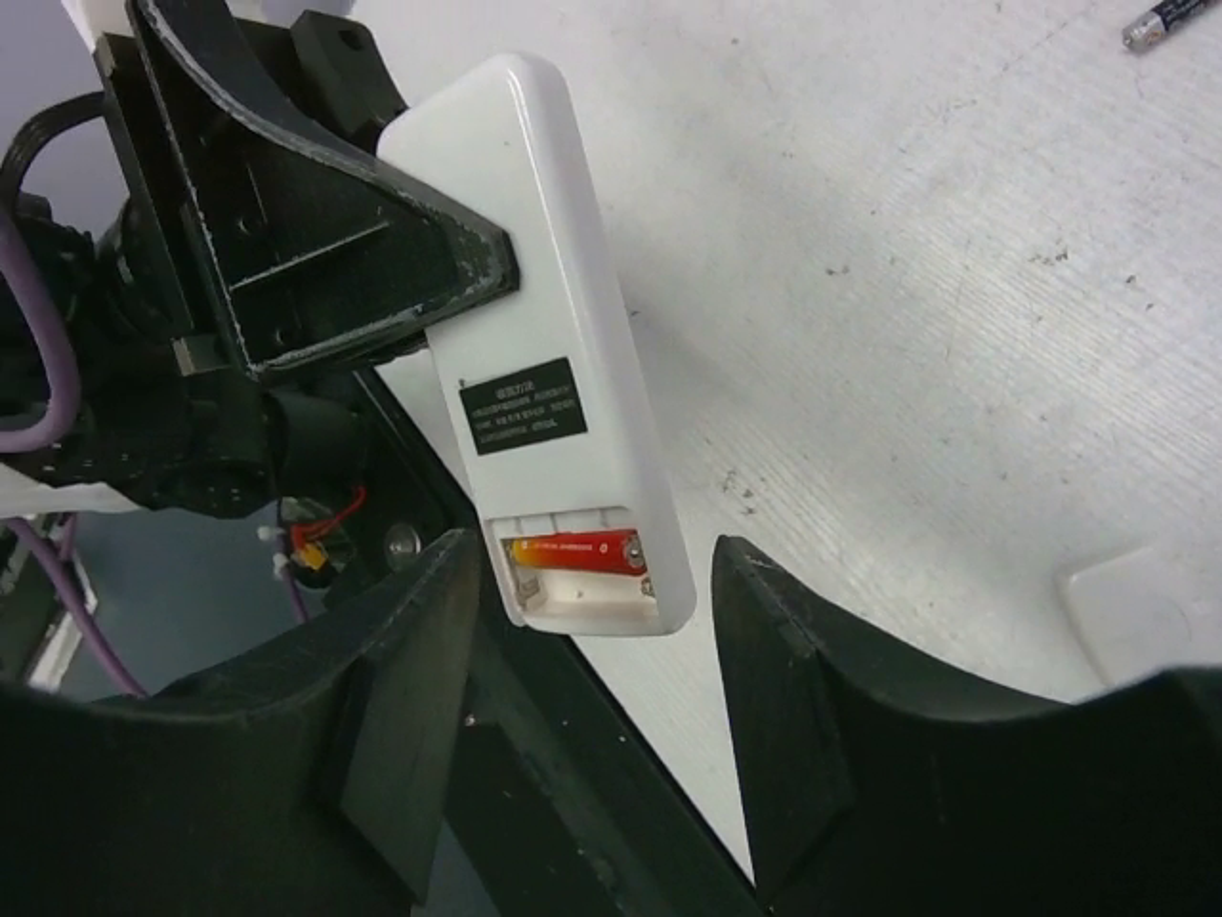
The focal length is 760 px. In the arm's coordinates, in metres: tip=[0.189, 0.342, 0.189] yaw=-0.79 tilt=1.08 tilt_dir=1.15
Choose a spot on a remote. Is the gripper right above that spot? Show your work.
Remote: pixel (545, 306)
Going straight down, the gripper lands at: (655, 548)
Error right in the image: about -0.015 m
Error up in the image: about 0.053 m
Image right, in the arm's axes = (cos(yaw), sin(yaw)) = (cos(-0.79), sin(-0.79)) = (0.704, -0.710)
Image up, in the arm's axes = (-sin(yaw), cos(yaw)) = (0.710, 0.704)
Move = error right * image right + error up * image up = -0.015 * (0.704, -0.710) + 0.053 * (0.710, 0.704) = (0.027, 0.048) m
Goal = tip + move = (0.189, 0.342) + (0.027, 0.048) = (0.216, 0.390) m
Length of the move = sqrt(0.027^2 + 0.048^2) = 0.055 m
Lined up (within 0.02 m)? 0.055 >= 0.02, so no
